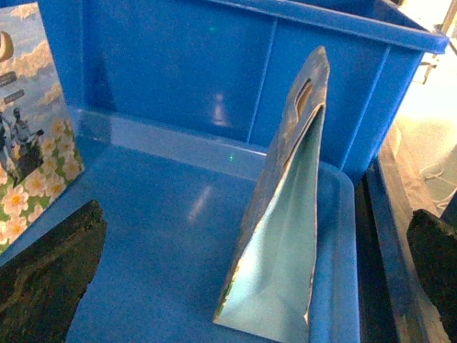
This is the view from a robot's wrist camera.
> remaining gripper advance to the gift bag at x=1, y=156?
5.4 in.
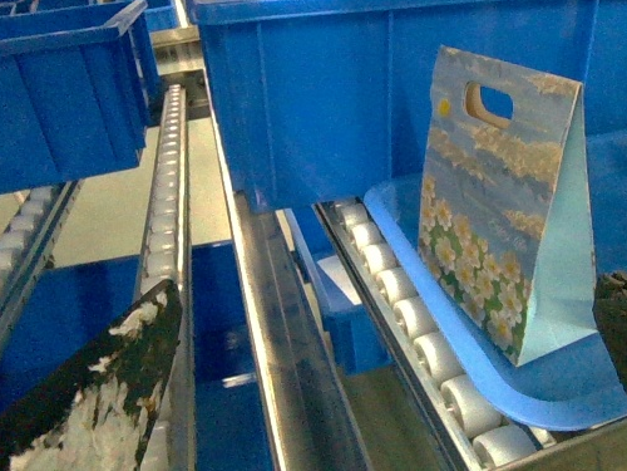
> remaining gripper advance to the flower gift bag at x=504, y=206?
5.6 in.
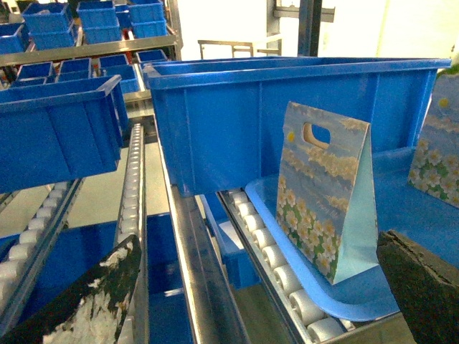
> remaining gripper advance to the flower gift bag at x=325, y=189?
5.7 in.
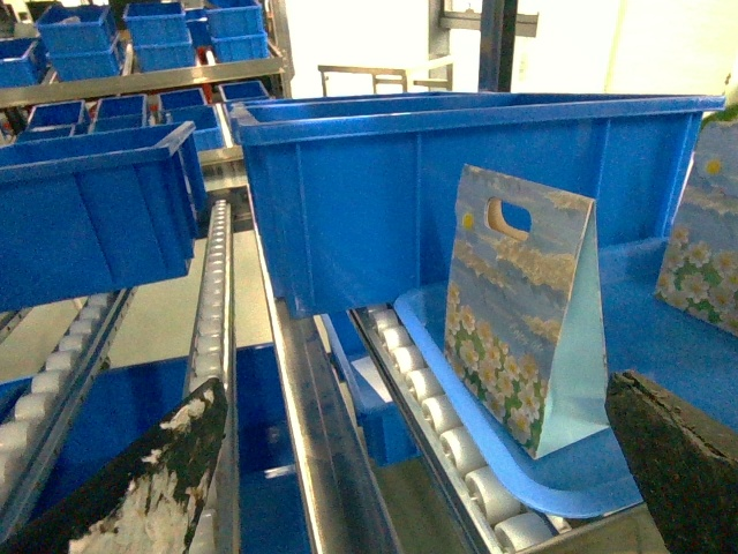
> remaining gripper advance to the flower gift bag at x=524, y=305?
5.7 in.
